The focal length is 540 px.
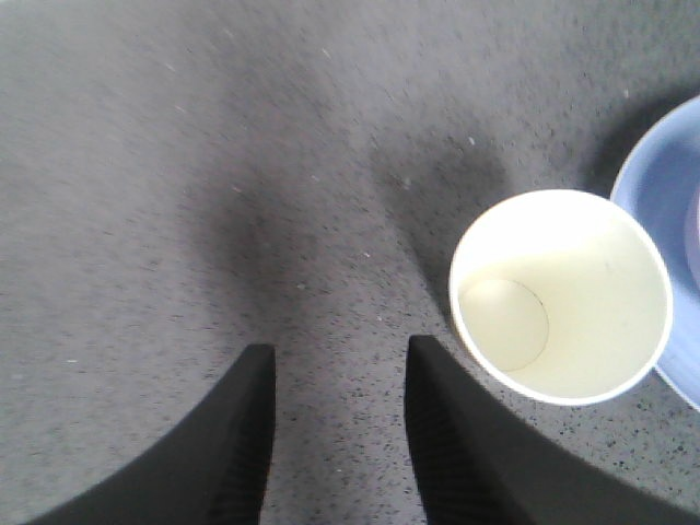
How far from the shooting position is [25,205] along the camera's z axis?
400mm

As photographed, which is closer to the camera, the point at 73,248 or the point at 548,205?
the point at 548,205

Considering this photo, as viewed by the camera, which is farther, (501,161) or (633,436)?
(501,161)

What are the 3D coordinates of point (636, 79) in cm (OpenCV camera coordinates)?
(20.3, -10.8, 36.3)

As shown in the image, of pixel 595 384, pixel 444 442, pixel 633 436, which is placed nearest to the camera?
pixel 444 442

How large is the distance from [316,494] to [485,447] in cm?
28.2

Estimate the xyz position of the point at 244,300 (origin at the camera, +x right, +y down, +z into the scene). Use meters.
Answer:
(-0.061, 0.041, 0.362)

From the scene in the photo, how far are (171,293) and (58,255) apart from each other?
0.090 m

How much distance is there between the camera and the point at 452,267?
22.6 cm

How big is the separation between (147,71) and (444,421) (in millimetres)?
400

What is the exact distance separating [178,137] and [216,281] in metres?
0.114

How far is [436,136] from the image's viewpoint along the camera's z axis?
375mm

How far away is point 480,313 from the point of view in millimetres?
327

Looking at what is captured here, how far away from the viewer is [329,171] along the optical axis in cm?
37.8

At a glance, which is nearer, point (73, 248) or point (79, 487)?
point (79, 487)

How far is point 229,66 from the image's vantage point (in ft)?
1.342

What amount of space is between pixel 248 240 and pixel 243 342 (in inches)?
2.76

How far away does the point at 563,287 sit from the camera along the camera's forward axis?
0.281m

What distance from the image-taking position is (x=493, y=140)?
36.7 cm

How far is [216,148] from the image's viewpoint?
39.3cm

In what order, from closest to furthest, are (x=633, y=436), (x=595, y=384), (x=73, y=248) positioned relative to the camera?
1. (x=595, y=384)
2. (x=633, y=436)
3. (x=73, y=248)

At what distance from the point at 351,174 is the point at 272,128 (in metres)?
0.069

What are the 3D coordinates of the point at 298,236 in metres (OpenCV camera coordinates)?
(-0.025, -0.002, 0.369)
